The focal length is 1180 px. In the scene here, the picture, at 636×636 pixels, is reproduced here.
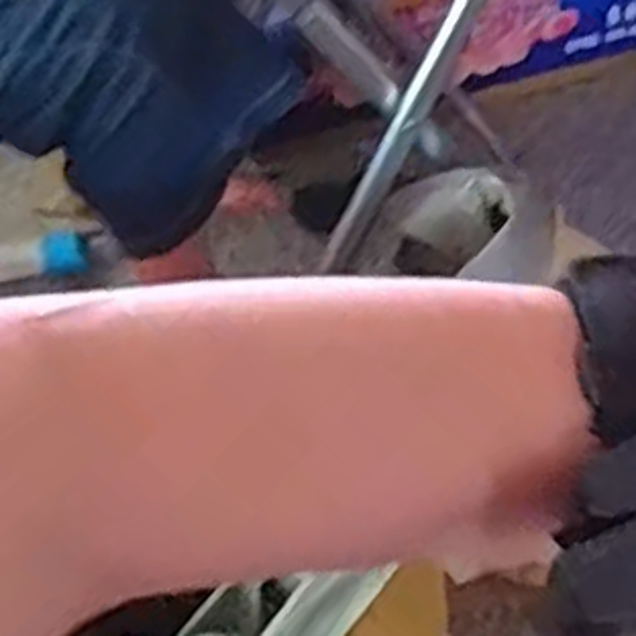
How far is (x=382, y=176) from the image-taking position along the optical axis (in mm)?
1072

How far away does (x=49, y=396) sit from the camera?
257mm

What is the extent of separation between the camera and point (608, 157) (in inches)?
64.23

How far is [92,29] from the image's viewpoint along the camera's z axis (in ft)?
3.16

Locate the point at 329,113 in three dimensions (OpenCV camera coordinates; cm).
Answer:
(1.6, -28.7, 163.0)

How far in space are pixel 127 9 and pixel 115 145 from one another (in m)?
0.13

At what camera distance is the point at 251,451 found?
0.29m

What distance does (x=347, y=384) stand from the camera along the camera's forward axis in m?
0.29

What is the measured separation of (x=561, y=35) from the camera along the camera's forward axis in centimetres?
166.7

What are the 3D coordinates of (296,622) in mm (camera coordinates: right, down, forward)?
(-11, 170, 683)

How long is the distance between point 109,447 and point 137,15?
750 mm

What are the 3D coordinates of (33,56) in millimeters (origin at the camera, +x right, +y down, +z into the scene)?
(-235, -218, 978)

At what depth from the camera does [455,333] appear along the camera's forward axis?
0.966 ft

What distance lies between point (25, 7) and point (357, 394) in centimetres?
75.7

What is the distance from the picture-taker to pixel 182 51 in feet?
3.25

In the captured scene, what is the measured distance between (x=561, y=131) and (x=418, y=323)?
4.689 feet
